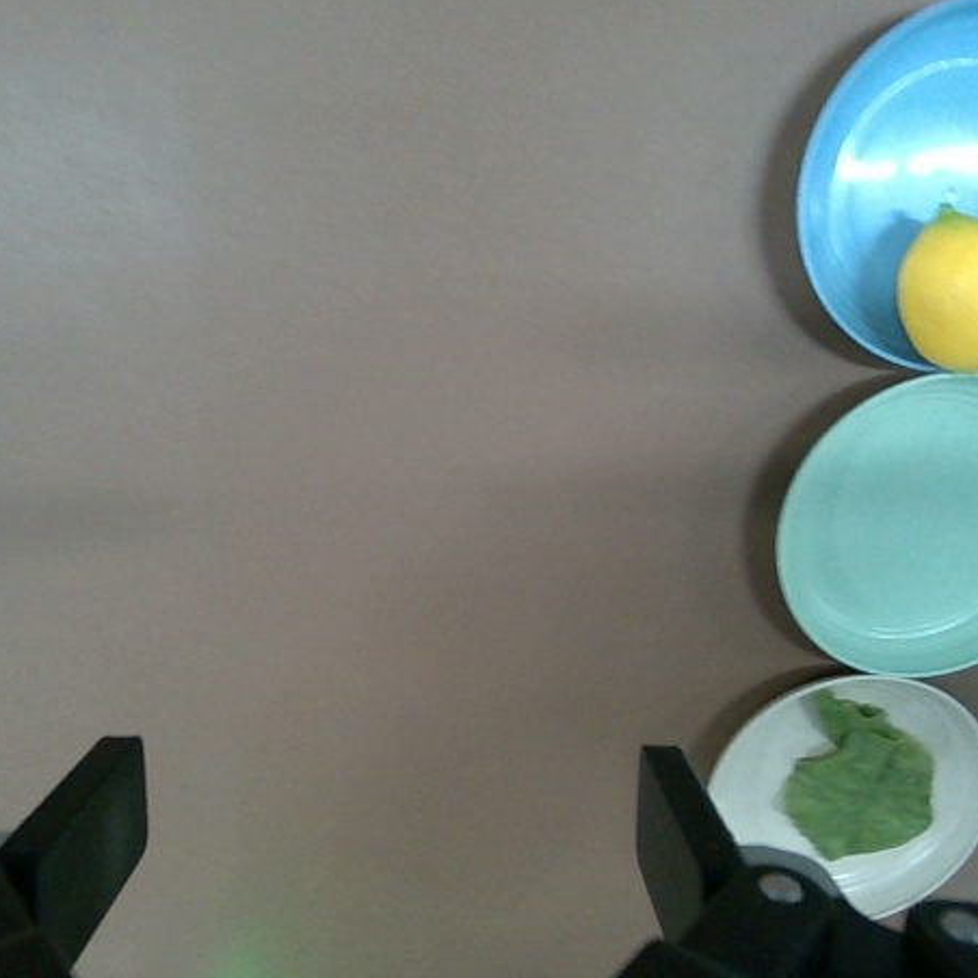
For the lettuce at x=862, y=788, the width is 10.2 cm.
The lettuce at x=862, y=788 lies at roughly 55.4 cm from the camera.
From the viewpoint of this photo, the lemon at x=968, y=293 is 42.9 cm away.
